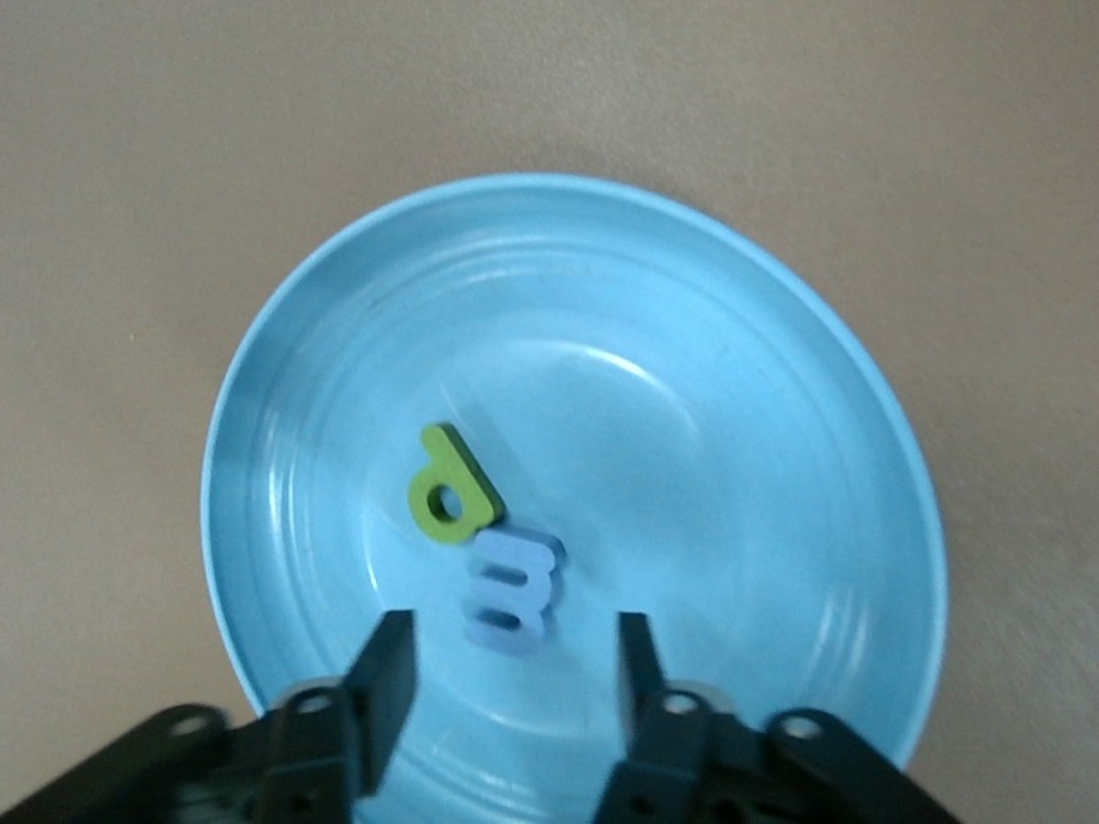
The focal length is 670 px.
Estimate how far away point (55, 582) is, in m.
0.257
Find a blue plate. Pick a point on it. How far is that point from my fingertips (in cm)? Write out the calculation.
Where the fingertips would meet: pixel (513, 670), depth ≈ 16.4 cm
Blue plate: pixel (670, 411), depth ≈ 17.5 cm
Ahead = object depth - fingertip depth = 17.5 - 16.4 = 1.1 cm
Right of the fingertips ≈ 4.1 cm
Down from the fingertips ≈ -6.4 cm
Distance = sqrt(ahead^2 + right^2 + down^2) = sqrt(1.1^2 + 4.1^2 + (-6.4)^2) = 7.7 cm
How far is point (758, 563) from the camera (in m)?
0.174
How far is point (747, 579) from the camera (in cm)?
17.5
